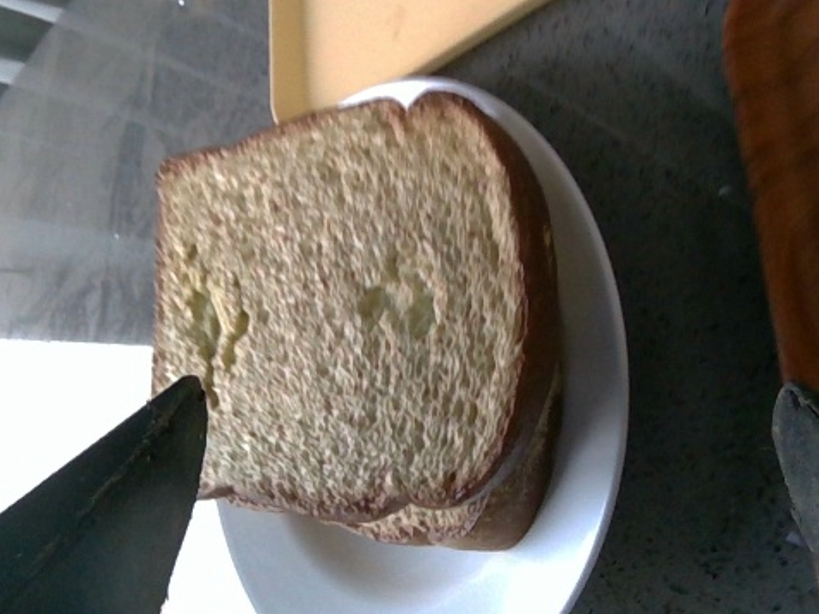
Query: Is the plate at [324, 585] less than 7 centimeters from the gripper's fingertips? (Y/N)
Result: N.
